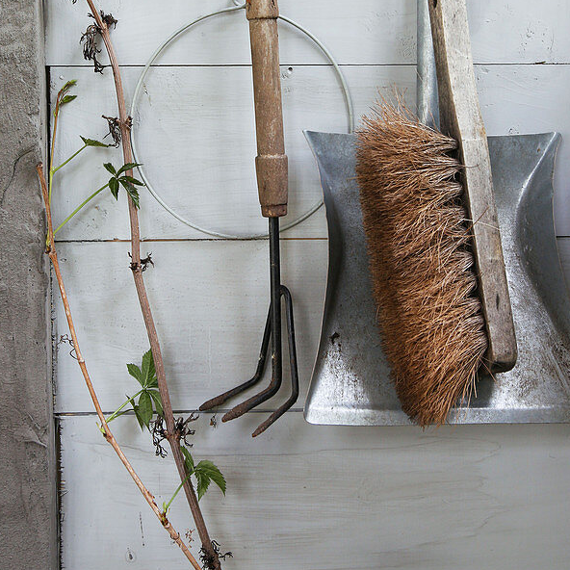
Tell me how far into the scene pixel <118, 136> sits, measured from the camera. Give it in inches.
about 26.2 in
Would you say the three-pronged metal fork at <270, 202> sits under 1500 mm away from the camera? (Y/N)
Y
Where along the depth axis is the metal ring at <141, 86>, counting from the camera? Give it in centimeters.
about 66.8 cm
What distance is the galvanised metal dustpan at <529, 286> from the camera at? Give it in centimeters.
about 65.0 cm
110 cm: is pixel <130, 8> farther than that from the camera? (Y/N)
N
